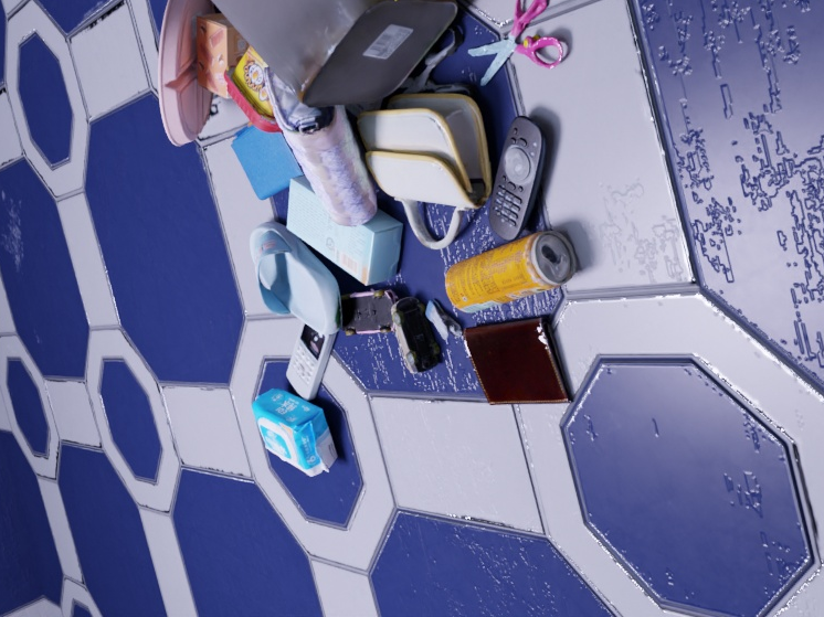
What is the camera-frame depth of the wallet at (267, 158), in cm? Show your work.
Edge pixels: (250, 126), (283, 192)
True size across the view ≈ 10.0 cm
Apparent size = √((283 - 250)² + (192 - 126)²) = 74 px
Focal length ≈ 1010 px
Depth = focal length × true size / apparent size = 1010 × 10.0 / 74 = 136.5 cm
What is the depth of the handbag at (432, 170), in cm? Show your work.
Edge pixels: (428, 92), (429, 248)
True size across the view ≈ 17.1 cm
Apparent size = √((429 - 428)² + (248 - 92)²) = 156 px
Depth = focal length × true size / apparent size = 1010 × 17.1 / 156 = 110.7 cm
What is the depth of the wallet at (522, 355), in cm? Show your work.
Edge pixels: (464, 330), (568, 401)
True size across the view ≈ 13.6 cm
Apparent size = √((568 - 464)² + (401 - 330)²) = 126 px
Depth = focal length × true size / apparent size = 1010 × 13.6 / 126 = 109.0 cm
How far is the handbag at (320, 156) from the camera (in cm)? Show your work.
Edge pixels: (267, 67), (352, 227)
True size across the view ≈ 20.7 cm
Apparent size = √((352 - 267)² + (227 - 67)²) = 181 px
Depth = focal length × true size / apparent size = 1010 × 20.7 / 181 = 115.5 cm
